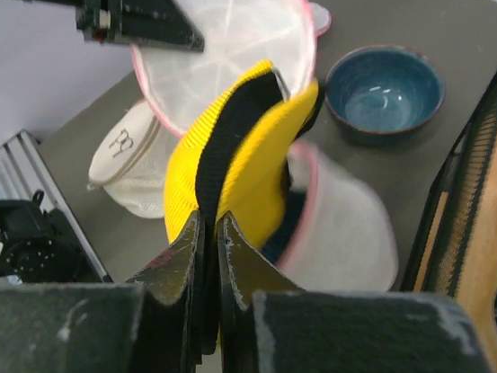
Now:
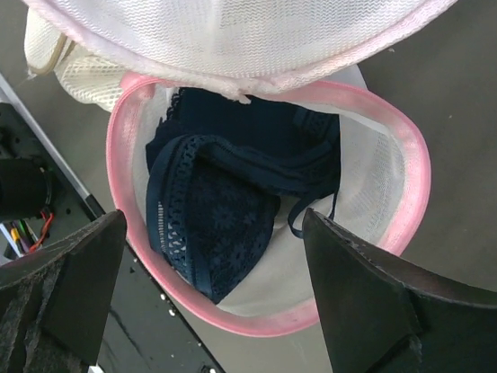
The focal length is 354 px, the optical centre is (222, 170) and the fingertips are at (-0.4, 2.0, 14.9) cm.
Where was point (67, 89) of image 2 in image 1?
[115, 197]
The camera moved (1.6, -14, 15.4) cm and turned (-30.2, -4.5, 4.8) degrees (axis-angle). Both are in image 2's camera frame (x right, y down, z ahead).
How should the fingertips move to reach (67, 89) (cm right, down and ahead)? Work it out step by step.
Same point in image 1: (115, 197)
Lens distortion: small
Without the rotation = (115, 197) rotated by (30.2, 4.5, -4.8) degrees = (131, 9)
Disparity in y = 9 - 89 = -80 px
Pixels from centre = 9 - 170 = -161 px
Depth = (focal length · move down - pixels from centre · move ahead) / disparity = (354 · (-14) - (-161) · 15.4) / (-80) = (-4956 - (-2479.4)) / (-80) = -2476.6 / (-80) = 31.0 cm
Right of the camera = (x - centre x) · depth / focal length = (67 - 222) · 31.0 / 354 = -13.6 cm
Down from the camera = (y - centre y) · depth / focal length = (89 - 170) · 31.0 / 354 = -7.1 cm
From the fingertips = (right, down, depth) - fingertips = (-13.6, -7.1, 31.0) - (-0.4, 2.0, 14.9) = (-13.2, -9.1, 16.1) cm
Between the fingers? no
